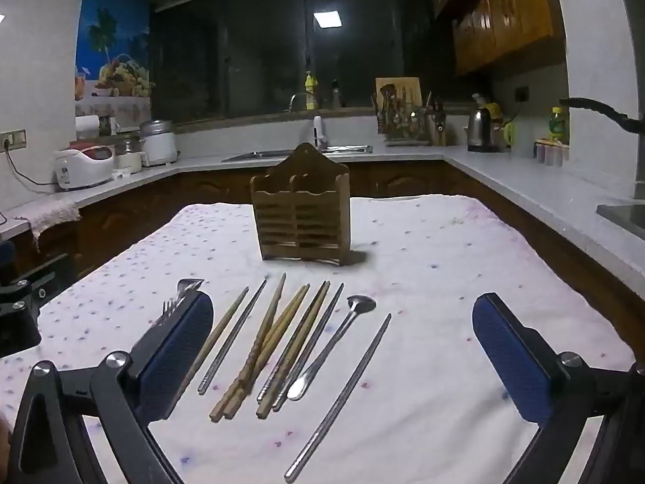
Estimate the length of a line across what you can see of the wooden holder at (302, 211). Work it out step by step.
True size ~ 19.3 cm
Edge pixels: (300, 144), (300, 258)
Apparent size = 258 - 144 = 114 px
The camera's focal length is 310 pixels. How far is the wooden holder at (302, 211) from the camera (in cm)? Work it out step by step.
Distance from the camera = focal length * true size / apparent size = 310 * 19.3 / 114 = 52.5 cm
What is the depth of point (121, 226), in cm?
114.8
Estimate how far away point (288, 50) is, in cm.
209.4
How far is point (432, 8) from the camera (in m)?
1.90
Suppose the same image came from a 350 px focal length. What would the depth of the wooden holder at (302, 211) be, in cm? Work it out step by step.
Distance from the camera = focal length * true size / apparent size = 350 * 19.3 / 114 = 59.3 cm
